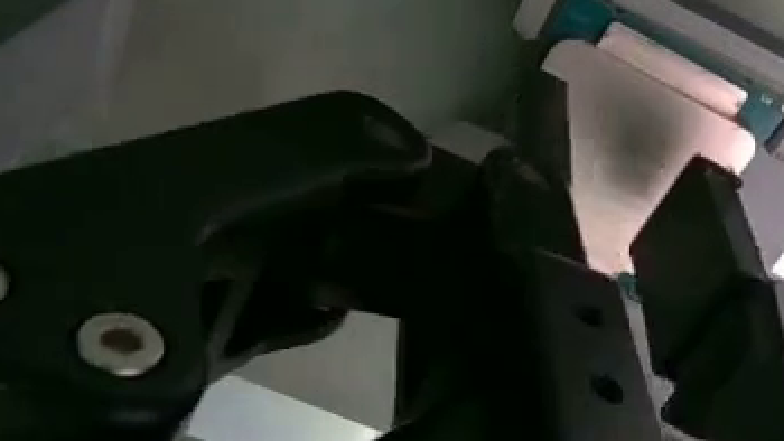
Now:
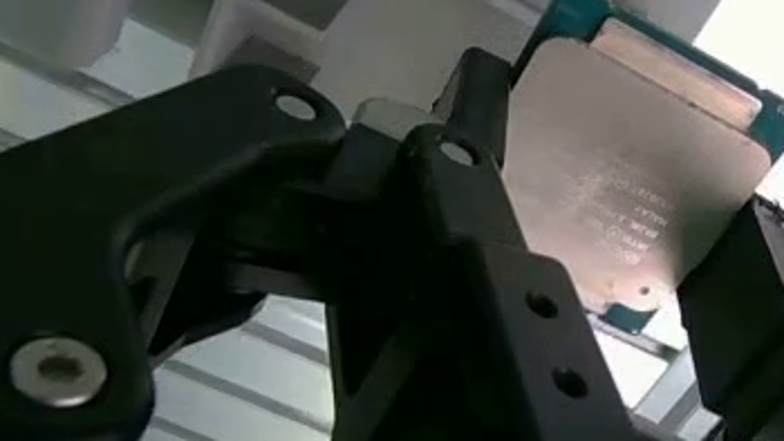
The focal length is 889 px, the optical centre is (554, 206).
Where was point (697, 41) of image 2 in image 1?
[773, 262]
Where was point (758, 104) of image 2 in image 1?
moved
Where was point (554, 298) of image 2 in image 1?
on the gripper
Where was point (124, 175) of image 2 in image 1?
on the gripper
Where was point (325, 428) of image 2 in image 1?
out of view
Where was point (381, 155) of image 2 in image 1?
on the gripper
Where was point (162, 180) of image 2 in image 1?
on the gripper
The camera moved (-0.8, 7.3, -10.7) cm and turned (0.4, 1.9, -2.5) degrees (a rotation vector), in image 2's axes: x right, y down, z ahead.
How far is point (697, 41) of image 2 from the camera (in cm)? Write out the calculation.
Same point in image 1: (773, 262)
Lens distortion: small
With the camera's turn undone = (773, 262) rotated by (-0.4, -1.9, 2.5) degrees = (739, 277)
Disparity in y = 277 - 41 = 236 px
Pixels from centre = 277 - 206 = 71 px
Depth = (focal length * move down - pixels from centre * move ahead) / disparity = (889 * 7.3 - 71 * (-10.7)) / 236 = (6489.7 - (-759.7)) / 236 = 7249.4 / 236 = 30.7 cm
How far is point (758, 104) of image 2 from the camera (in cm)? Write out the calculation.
Same point in image 1: it moved, so can't triangulate
Depth by eye ~ 13.9 cm
